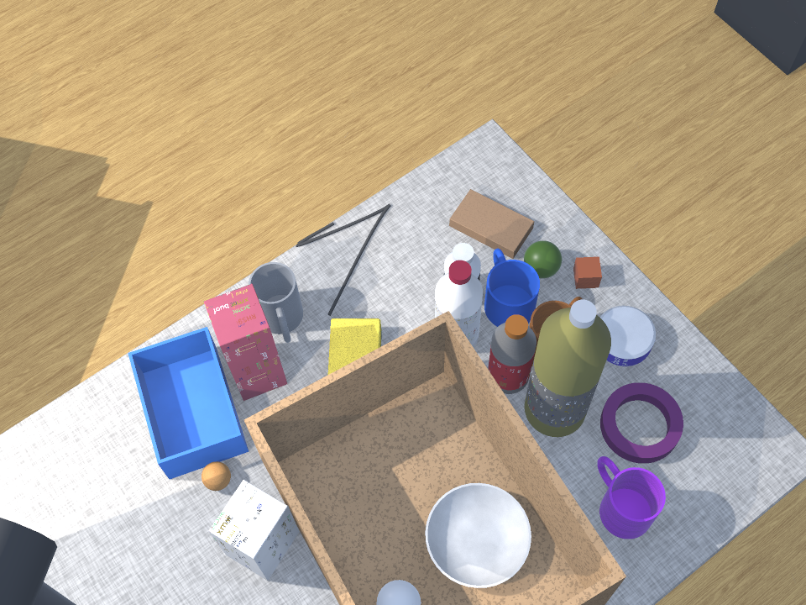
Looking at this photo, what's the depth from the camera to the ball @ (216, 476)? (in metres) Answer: ~1.43 m
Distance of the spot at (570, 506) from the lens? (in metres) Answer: ~1.26 m
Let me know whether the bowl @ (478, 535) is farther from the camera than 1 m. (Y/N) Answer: Y
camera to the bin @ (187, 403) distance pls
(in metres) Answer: ~1.51 m
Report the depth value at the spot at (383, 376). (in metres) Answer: ~1.42 m
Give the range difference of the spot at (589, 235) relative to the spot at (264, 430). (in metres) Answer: ~0.27 m
